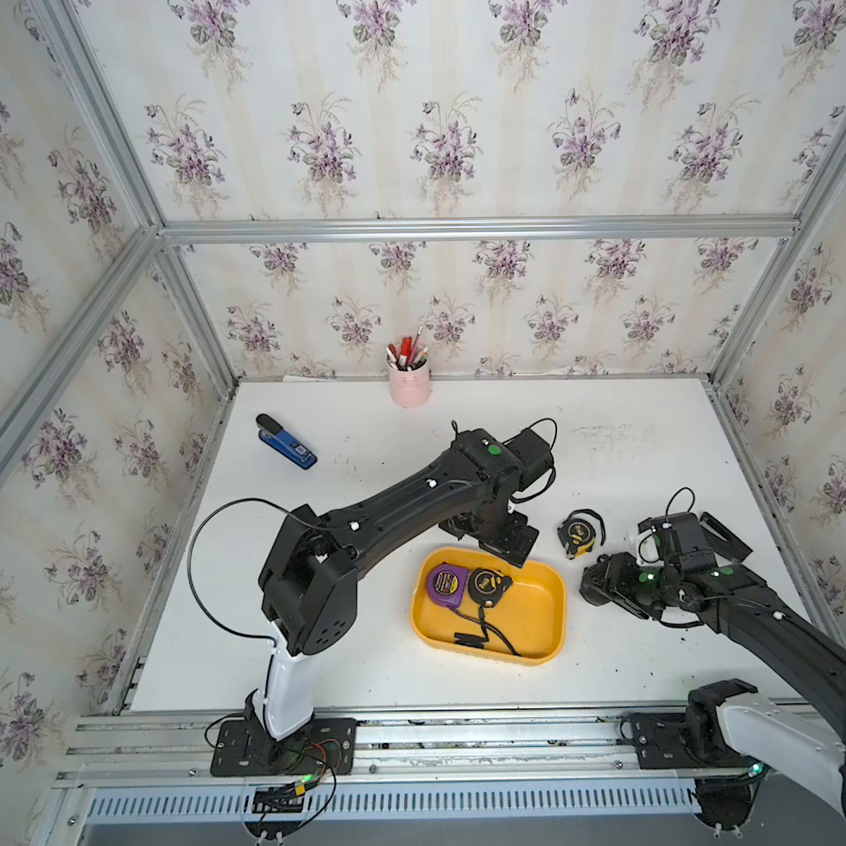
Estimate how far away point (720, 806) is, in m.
0.719
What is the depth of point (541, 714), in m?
0.782
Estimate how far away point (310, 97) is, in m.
0.821
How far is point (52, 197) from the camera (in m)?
0.738
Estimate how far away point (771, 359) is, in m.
1.092
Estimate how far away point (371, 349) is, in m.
1.206
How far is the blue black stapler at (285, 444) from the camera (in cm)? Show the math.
Edges: (255, 421), (315, 466)
Actual span ≈ 16.0 cm
Span in the image = √((315 − 255)² + (466 − 421)²) = 75 px
Focal length ≈ 510 px
Depth = focal length × actual span ÷ span in the image = 510 × 16.0 ÷ 75 = 108.8 cm
